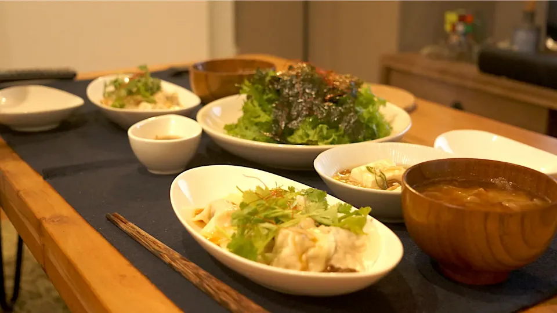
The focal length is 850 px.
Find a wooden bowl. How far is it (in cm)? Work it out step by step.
Location: (222, 76)
Edges: (191, 86), (272, 63)
Size in pixels = √((272 - 191)² + (86 - 63)²) = 84 px
Physical size ≈ 11.9 cm
Distance = focal length × physical size / size in pixels = 850 × 11.9 / 84 = 120.4 cm
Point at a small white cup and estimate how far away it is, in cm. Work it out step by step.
Location: (164, 147)
Edges: (131, 145), (200, 139)
Size in pixels = √((200 - 131)² + (145 - 139)²) = 69 px
Physical size ≈ 7.8 cm
Distance = focal length × physical size / size in pixels = 850 × 7.8 / 69 = 96.1 cm
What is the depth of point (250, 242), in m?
0.681
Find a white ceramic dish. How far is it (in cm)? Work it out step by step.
Location: (259, 273)
Edges: (172, 186), (373, 281)
Size in pixels = √((373 - 172)² + (281 - 186)²) = 222 px
Physical size ≈ 18.0 cm
Distance = focal length × physical size / size in pixels = 850 × 18.0 / 222 = 68.9 cm
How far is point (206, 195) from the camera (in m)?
0.815
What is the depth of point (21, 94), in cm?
120.4
